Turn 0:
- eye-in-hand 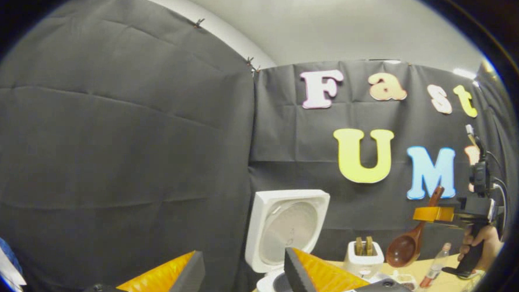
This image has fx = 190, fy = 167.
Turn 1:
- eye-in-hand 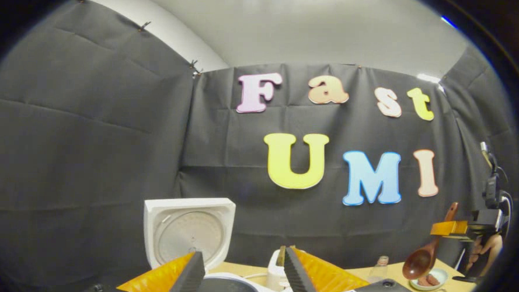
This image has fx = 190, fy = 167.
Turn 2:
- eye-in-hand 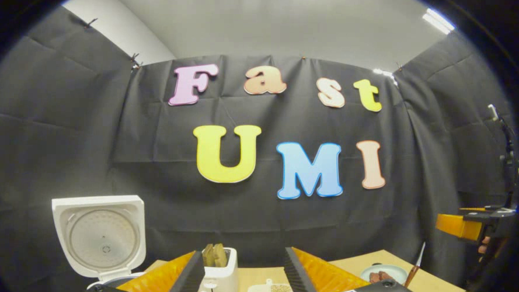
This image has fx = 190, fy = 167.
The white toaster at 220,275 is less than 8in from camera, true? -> No
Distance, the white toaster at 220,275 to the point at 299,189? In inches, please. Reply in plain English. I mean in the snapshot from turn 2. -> Around 25.7in, point to point.
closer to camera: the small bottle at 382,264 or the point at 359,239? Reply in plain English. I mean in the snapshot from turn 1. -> Closer: the small bottle at 382,264
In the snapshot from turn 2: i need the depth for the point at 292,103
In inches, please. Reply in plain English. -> Estimated at 43.2in.
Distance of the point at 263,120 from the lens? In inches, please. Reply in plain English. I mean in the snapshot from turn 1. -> Estimated at 46.5in.
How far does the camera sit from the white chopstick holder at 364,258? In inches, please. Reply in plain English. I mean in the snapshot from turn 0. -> The white chopstick holder at 364,258 sits about 18.6in away.
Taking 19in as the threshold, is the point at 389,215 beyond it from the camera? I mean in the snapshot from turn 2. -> Yes
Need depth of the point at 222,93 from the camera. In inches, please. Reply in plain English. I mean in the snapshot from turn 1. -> About 52.8in.
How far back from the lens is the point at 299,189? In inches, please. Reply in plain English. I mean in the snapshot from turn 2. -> The camera is 37.7in from the point at 299,189.
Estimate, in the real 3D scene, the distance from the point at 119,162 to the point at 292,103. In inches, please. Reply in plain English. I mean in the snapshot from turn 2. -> Somewhere around 45.0in.
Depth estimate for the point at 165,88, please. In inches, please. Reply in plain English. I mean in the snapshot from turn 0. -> Maybe 28.8in.
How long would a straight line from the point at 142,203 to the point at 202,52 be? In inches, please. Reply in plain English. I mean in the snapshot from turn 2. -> Somewhere around 128.6in.
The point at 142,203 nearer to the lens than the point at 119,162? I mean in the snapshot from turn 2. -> Yes
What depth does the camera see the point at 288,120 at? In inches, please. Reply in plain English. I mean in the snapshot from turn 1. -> Depth: 45.1in.
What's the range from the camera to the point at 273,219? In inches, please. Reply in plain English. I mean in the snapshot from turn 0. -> Depth: 16.4in.
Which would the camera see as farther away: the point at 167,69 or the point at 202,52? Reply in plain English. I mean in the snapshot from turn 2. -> I'd go with the point at 202,52.
